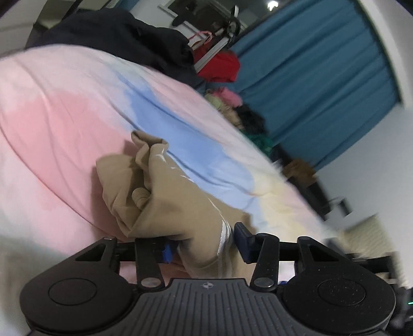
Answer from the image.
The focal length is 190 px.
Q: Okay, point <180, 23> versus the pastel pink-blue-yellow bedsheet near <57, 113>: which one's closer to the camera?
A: The pastel pink-blue-yellow bedsheet near <57, 113>.
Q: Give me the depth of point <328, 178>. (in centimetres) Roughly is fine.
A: 192 centimetres.
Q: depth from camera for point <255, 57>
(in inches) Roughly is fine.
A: 53 inches.
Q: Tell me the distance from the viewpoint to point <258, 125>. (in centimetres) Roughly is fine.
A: 150 centimetres.
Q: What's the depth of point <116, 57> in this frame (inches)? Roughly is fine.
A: 14 inches.
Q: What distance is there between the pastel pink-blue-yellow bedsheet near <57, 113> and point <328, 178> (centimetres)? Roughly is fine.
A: 236 centimetres.
